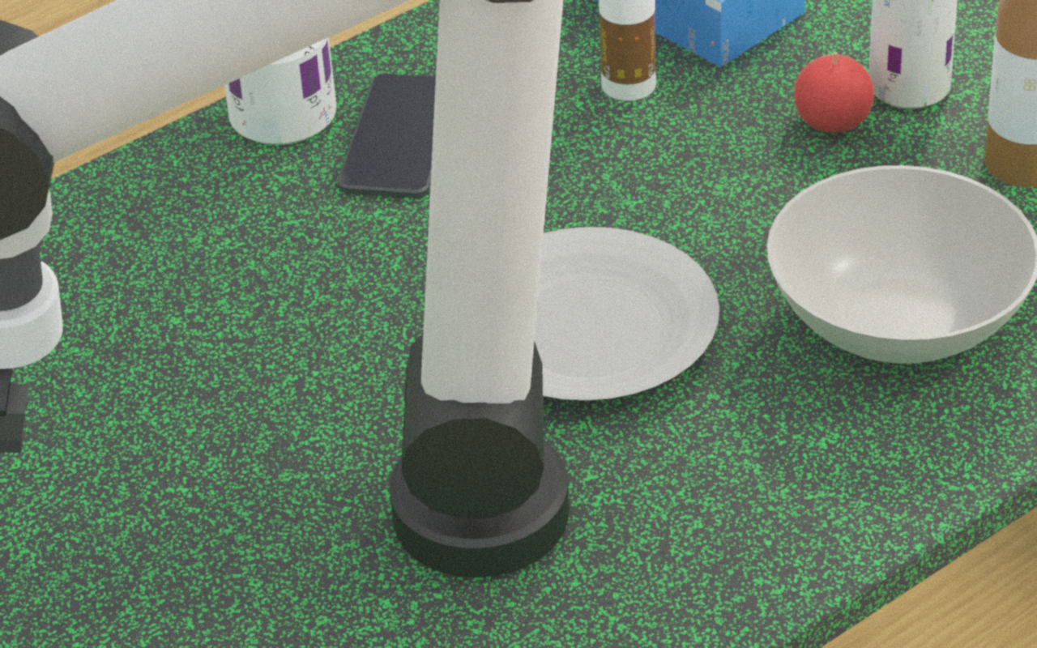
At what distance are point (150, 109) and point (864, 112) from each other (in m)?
0.705

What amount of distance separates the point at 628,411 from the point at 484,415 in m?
0.213

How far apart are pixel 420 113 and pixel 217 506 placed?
1.408 feet

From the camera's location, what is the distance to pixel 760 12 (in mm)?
2128

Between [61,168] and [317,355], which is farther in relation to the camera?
[61,168]

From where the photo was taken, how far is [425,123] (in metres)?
2.073

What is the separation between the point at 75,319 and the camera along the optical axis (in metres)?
1.931

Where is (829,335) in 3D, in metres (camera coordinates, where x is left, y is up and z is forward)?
(-0.209, -0.008, 1.818)

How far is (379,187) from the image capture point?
2017 millimetres

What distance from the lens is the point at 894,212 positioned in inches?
75.94

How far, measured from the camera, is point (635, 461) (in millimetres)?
1798

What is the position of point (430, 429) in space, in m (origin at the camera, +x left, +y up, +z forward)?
(0.053, -0.064, 1.647)

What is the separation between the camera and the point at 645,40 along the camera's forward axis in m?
2.065

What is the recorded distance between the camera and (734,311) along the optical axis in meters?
1.906

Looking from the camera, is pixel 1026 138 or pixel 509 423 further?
pixel 1026 138

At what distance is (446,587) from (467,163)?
1.045 feet

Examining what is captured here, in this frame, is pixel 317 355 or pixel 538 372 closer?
pixel 538 372
